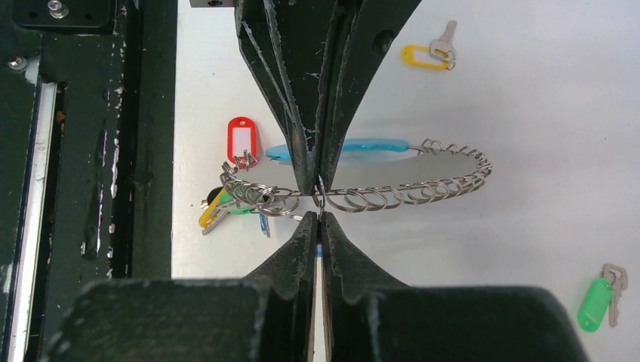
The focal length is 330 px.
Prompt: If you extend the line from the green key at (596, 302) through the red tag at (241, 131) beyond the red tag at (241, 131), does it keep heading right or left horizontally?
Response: Left.

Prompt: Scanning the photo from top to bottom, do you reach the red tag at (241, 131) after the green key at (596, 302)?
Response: No.

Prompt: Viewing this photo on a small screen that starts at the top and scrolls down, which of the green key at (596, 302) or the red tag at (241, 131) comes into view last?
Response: The green key.

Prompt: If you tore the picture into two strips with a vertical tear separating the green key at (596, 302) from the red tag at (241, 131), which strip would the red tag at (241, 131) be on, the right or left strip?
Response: Left.

